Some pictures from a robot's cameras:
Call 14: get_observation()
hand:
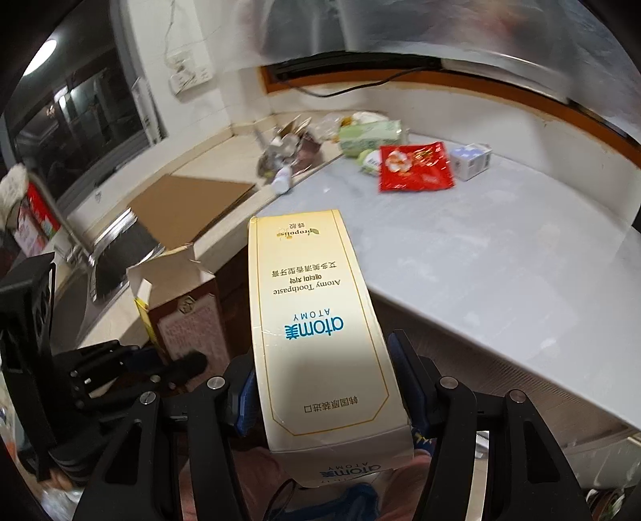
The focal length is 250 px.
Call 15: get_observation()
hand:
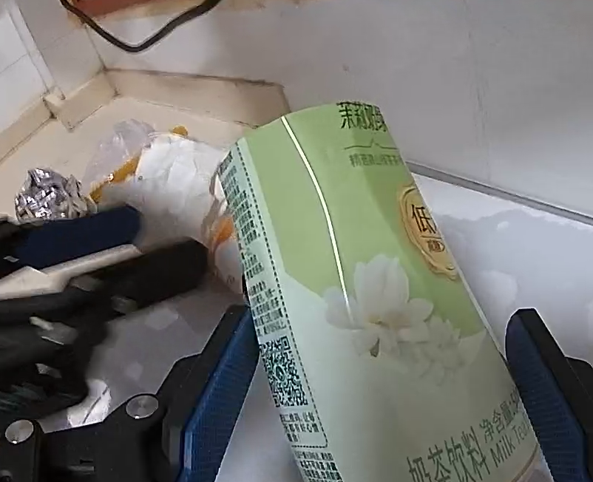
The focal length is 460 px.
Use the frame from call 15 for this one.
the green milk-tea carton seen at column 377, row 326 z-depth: 9.8 centimetres
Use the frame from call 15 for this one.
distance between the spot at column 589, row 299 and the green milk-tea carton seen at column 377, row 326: 11.6 centimetres
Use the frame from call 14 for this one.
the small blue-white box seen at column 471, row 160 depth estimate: 28.3 centimetres
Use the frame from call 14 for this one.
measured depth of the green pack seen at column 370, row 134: 33.5 centimetres
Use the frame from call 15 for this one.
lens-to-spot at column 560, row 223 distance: 18.8 centimetres
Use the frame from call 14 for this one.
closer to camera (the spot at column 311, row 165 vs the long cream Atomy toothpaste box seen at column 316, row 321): the long cream Atomy toothpaste box seen at column 316, row 321
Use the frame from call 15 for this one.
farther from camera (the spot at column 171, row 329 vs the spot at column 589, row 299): the spot at column 171, row 329
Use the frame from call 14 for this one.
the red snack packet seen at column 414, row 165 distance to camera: 29.8 centimetres
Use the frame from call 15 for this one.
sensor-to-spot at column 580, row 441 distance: 6.1 centimetres
